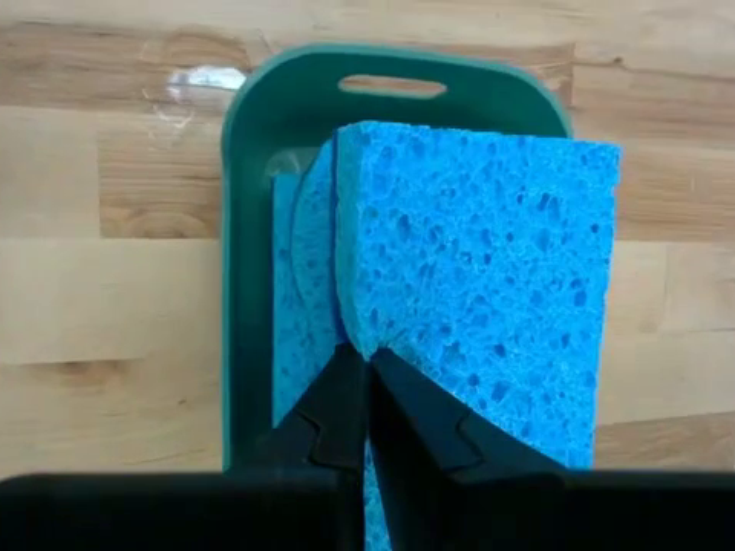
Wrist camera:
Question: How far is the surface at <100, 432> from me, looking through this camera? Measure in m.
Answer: Depth: 0.173 meters.

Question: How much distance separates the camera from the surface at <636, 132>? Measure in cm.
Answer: That's 23.6 centimeters.

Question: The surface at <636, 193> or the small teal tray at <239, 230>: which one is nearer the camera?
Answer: It looks like the small teal tray at <239, 230> is nearer.

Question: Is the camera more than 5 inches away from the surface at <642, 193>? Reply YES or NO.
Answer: YES

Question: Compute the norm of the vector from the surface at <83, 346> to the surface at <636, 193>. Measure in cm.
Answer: approx 24.4 centimeters

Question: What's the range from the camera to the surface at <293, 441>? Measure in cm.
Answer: 6.3 centimeters from the camera.

